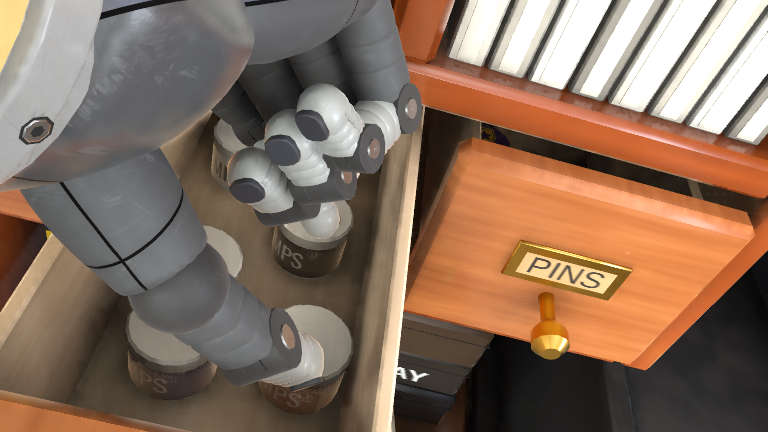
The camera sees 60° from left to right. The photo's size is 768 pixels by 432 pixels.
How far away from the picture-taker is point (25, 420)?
5.64 inches

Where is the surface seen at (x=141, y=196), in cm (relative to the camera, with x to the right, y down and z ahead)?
(-4.9, -0.4, 13.6)

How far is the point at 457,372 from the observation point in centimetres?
55.4

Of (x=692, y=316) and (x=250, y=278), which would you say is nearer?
(x=250, y=278)

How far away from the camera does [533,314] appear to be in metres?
0.305

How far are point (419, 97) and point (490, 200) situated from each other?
0.285 ft

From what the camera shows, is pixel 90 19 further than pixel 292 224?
No

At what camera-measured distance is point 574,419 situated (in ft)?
1.626

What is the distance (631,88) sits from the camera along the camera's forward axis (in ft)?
0.812

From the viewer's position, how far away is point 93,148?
0.092 m

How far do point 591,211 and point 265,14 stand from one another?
18.3 centimetres

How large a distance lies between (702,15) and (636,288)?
116mm

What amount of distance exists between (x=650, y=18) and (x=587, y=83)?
1.22 inches

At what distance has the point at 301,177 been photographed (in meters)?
0.169

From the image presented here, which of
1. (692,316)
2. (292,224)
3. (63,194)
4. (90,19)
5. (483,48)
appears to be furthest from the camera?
(692,316)

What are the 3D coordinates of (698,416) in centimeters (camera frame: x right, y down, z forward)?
(20.5, 13.0, 43.3)

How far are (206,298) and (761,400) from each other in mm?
443

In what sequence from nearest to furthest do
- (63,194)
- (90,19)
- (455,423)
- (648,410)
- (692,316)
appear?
1. (90,19)
2. (63,194)
3. (692,316)
4. (648,410)
5. (455,423)

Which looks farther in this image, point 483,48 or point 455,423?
point 455,423

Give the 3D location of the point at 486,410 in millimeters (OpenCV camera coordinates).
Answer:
(102, 194, 663)

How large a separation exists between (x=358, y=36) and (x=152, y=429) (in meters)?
0.103

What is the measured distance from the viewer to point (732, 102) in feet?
0.810

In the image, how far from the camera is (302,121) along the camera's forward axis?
0.498ft
